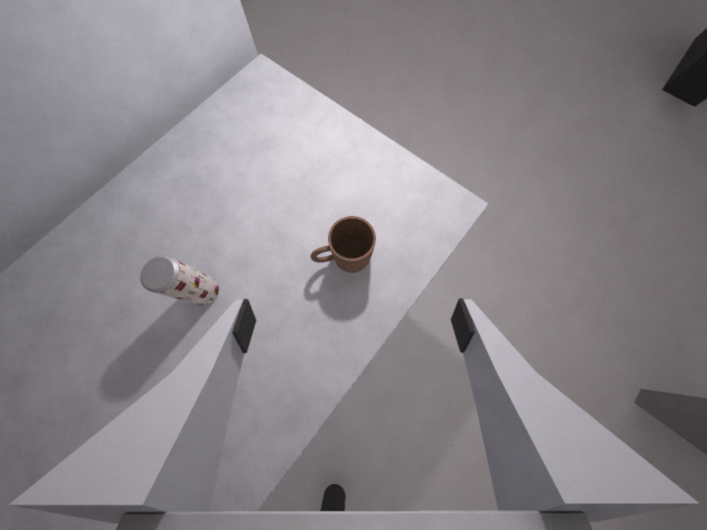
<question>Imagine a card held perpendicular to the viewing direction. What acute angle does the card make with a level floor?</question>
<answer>16°</answer>
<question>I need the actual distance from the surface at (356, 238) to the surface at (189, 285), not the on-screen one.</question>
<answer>11 inches</answer>
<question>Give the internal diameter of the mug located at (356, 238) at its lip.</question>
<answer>3 inches</answer>
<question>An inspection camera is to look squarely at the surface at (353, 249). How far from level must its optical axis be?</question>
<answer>90°</answer>
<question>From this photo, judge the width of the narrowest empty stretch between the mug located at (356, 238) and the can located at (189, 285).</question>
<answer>7 inches</answer>
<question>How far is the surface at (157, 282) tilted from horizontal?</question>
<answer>0°</answer>
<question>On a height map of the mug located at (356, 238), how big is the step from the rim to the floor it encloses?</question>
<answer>3 inches</answer>
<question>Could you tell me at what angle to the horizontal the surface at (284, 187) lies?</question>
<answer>0°</answer>
